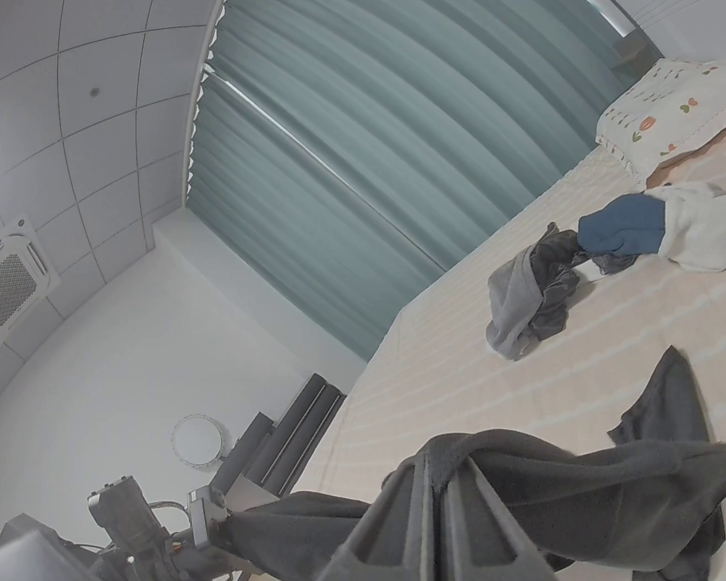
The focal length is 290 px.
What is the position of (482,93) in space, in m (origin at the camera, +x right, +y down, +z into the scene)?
(0.553, -1.019, 1.209)

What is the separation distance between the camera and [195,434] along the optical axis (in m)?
2.438

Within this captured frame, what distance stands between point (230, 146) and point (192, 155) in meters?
0.672

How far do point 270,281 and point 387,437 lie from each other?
8.803 feet

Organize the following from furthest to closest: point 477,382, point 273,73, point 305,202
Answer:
1. point 305,202
2. point 273,73
3. point 477,382

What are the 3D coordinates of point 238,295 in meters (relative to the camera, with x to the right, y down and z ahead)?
(-1.303, 0.043, 2.978)

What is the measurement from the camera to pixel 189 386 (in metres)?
2.627

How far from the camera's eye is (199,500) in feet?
0.699

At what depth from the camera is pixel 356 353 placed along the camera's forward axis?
125.89 inches

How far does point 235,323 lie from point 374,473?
2767mm

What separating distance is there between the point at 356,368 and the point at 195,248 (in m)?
2.187

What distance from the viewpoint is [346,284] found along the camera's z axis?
256.1 centimetres

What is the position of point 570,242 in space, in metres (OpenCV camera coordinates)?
(0.393, -0.100, 0.454)

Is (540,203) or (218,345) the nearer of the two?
(540,203)

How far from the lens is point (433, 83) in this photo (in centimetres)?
130.1

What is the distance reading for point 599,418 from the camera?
25.0cm

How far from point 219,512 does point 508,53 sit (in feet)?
5.804

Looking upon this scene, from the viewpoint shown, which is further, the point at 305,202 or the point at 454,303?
the point at 305,202

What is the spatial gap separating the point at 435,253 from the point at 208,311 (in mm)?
2474

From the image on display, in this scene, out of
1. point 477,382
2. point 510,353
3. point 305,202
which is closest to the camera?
point 510,353

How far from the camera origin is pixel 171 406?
2475 mm

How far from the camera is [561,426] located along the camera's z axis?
0.972ft

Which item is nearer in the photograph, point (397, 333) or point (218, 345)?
point (397, 333)
